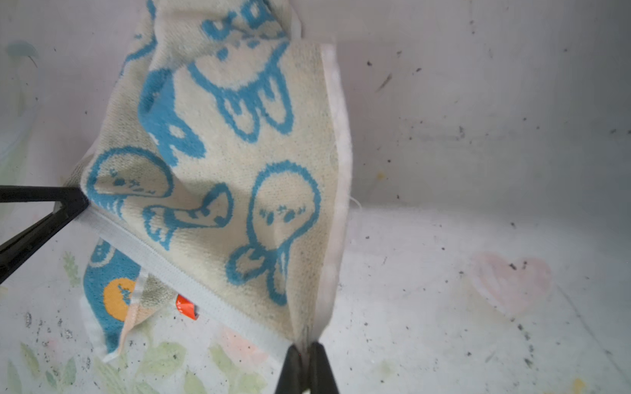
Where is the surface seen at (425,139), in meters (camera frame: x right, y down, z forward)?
(0.062, -0.030, 0.149)

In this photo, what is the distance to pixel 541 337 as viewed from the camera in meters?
0.136

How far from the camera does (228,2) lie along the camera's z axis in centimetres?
15.7

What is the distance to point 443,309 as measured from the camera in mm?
149

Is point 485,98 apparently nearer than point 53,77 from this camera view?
Yes

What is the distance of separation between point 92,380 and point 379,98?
14.32 inches

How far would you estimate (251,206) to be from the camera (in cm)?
15.8

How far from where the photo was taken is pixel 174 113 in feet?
0.523

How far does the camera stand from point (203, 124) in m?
0.157

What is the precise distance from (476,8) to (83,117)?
12.03 inches

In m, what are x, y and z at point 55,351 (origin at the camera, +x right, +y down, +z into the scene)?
(-0.285, 0.158, 0.262)

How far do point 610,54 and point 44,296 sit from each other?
0.475 meters

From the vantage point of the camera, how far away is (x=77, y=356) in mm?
251

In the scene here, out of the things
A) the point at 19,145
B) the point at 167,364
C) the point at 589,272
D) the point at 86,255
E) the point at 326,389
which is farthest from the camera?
the point at 19,145

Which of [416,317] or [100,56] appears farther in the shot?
[100,56]

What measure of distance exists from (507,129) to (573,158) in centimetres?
3.1

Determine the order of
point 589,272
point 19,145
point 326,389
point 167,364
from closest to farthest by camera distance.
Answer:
point 326,389 < point 589,272 < point 167,364 < point 19,145

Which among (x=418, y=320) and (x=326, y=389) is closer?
(x=326, y=389)

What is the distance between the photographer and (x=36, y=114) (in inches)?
9.79

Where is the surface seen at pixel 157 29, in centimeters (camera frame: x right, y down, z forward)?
(-10.2, -10.1, 16.8)

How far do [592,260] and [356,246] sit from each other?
115mm

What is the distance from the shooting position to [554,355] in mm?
135

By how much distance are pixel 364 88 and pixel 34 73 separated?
1.043ft
